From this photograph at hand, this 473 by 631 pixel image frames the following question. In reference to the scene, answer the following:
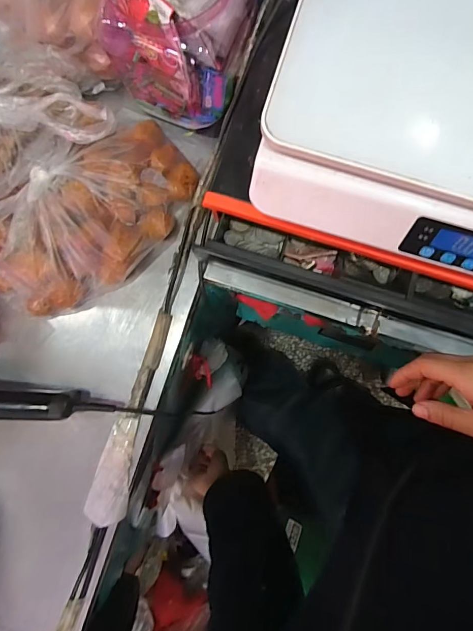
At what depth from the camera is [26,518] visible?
1.744 feet

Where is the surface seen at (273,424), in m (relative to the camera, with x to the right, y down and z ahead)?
(0.082, 0.223, 0.840)

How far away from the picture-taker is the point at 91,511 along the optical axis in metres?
0.443

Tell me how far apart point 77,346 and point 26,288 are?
0.086m

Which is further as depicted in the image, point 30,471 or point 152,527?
point 152,527

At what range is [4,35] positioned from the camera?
43.0 centimetres

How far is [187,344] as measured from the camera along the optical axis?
497 mm

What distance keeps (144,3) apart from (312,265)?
0.288 meters

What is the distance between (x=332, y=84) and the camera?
0.320 metres

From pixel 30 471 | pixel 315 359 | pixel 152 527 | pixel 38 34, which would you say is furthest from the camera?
pixel 315 359

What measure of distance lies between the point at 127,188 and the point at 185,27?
0.527 ft

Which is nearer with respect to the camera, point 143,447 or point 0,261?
point 0,261

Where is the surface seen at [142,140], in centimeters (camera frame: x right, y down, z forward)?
(-10.4, -19.7, 41.4)

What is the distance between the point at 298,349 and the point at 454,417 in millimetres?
984

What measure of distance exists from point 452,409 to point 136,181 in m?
0.365

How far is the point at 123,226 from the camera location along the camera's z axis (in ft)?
1.364

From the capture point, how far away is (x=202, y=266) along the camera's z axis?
448mm

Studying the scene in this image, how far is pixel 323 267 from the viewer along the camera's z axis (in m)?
0.414

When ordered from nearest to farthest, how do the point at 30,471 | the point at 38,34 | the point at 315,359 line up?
the point at 38,34
the point at 30,471
the point at 315,359

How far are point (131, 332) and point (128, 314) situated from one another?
2.0 centimetres

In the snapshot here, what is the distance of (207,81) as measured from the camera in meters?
0.381

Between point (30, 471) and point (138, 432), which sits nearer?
point (138, 432)

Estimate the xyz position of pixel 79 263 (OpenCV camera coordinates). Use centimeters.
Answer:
(-17.2, -6.1, 43.1)
